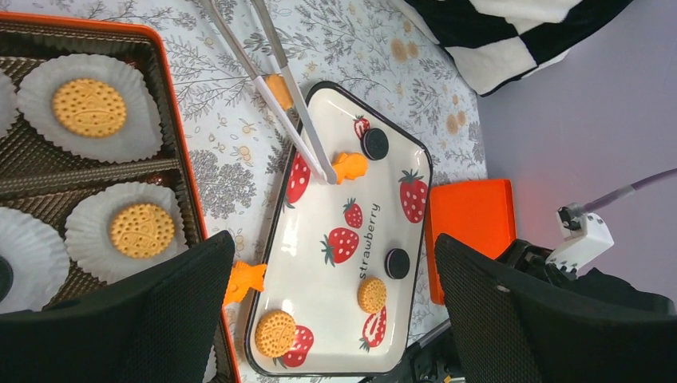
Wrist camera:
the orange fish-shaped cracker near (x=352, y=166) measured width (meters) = 0.034
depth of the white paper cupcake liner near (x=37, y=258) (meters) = 0.248
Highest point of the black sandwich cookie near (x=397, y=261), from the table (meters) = 0.015
